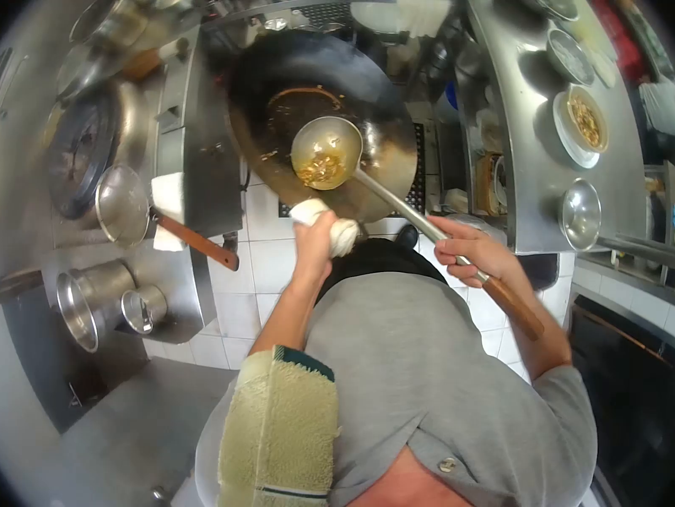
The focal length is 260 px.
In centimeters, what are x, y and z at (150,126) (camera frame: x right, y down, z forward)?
(-55.8, -38.2, 55.2)

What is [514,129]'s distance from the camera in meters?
0.399

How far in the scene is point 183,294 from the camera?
1.888ft

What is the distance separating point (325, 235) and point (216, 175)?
1.930 ft

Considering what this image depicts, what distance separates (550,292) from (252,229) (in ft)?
4.800

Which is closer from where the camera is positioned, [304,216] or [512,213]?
[304,216]

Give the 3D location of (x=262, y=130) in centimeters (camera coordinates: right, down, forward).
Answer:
(-14.5, -23.9, 44.7)

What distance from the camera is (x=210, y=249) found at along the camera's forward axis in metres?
0.471

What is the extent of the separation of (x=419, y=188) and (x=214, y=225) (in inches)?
38.60

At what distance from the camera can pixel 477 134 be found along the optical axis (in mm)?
664

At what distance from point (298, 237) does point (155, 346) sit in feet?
7.029

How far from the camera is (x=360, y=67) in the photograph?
508mm

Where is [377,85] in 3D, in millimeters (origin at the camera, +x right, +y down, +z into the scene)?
(100, -416, 535)

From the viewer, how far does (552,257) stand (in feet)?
2.850

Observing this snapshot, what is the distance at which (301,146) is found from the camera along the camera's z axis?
1.516ft

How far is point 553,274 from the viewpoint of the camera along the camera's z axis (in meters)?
0.819

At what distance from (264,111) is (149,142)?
43.8cm

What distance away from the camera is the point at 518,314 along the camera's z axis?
279 millimetres

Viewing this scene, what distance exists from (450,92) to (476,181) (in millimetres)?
368
